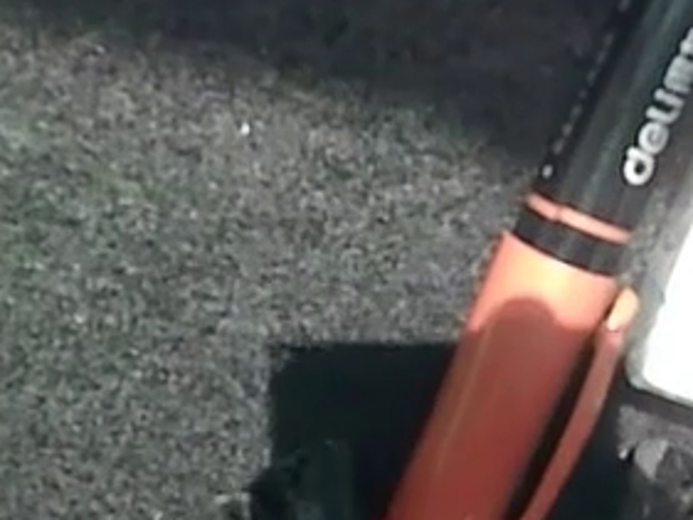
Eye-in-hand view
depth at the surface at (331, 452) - 13 cm
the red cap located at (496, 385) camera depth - 12 cm
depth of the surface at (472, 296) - 13 cm
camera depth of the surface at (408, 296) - 13 cm
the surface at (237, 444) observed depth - 13 cm
